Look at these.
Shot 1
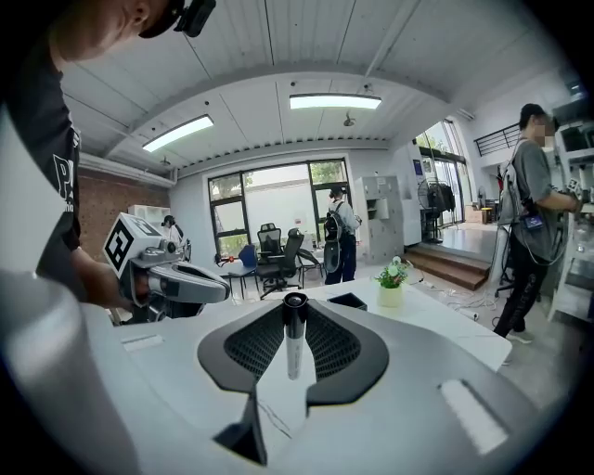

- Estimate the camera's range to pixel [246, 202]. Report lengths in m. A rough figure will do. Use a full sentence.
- The camera is separated from pixel [246, 202] by 3.3 m.
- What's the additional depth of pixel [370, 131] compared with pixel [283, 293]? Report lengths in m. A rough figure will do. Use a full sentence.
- Compared with pixel [283, 293], pixel [370, 131] is farther from the lens by 1.8 m.
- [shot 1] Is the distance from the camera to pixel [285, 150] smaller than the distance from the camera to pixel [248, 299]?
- no
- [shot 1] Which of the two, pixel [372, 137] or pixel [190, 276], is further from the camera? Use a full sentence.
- As for pixel [372, 137] and pixel [190, 276], the farther away is pixel [372, 137].
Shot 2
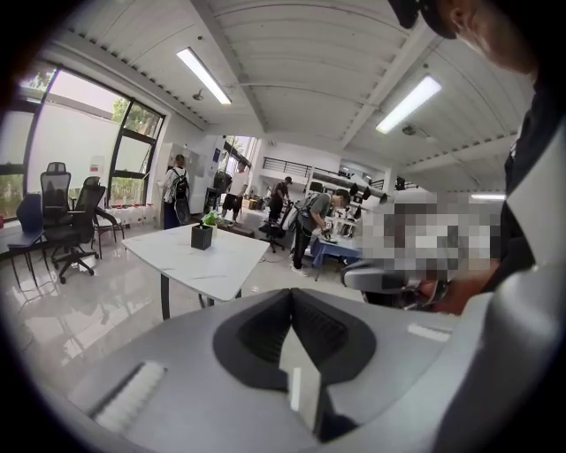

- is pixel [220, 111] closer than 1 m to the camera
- no
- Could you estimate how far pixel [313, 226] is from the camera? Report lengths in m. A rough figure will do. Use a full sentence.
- The distance from the camera to pixel [313, 226] is 2.1 m.
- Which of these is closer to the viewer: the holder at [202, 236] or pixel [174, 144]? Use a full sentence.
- Between the holder at [202, 236] and pixel [174, 144], the lens is nearest to the holder at [202, 236].
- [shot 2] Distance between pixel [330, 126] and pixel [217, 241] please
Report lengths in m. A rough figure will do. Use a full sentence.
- A straight line from pixel [330, 126] to pixel [217, 241] would be 3.0 m long.
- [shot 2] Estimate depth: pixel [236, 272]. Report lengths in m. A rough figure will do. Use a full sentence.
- The camera depth at pixel [236, 272] is 0.6 m.
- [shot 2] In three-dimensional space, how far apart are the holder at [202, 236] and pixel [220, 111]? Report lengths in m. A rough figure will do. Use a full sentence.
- Measured point to point, the holder at [202, 236] and pixel [220, 111] are 3.4 m apart.
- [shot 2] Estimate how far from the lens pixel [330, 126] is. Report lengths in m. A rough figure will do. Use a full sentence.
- The z-distance from the camera to pixel [330, 126] is 2.3 m.
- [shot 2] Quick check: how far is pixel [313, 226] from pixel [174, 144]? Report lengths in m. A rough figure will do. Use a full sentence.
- The direct distance between pixel [313, 226] and pixel [174, 144] works out to 3.3 m.
